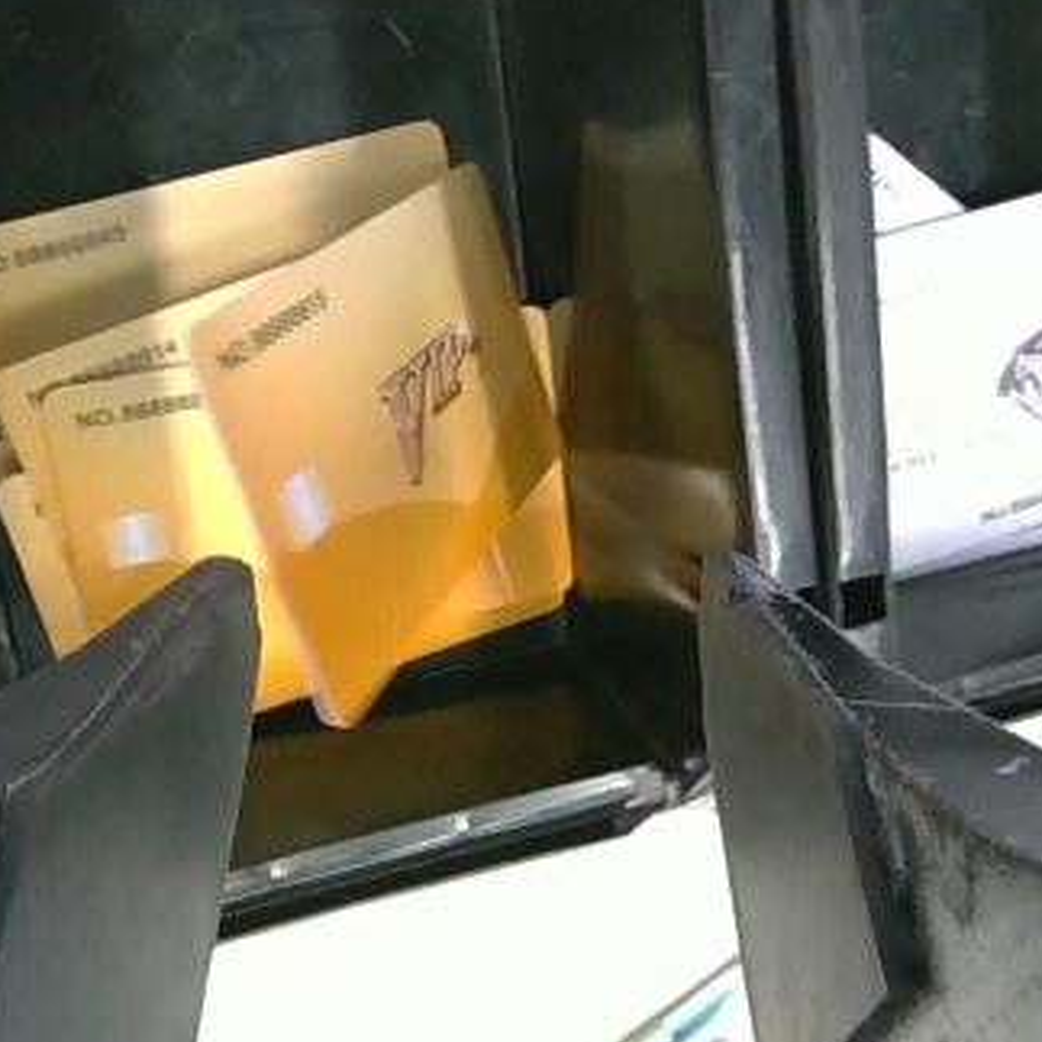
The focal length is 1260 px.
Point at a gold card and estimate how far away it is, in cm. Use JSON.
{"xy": [372, 375], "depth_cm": 21.0}
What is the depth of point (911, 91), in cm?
23.6
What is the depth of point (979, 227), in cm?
23.9
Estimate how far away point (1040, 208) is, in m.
0.242
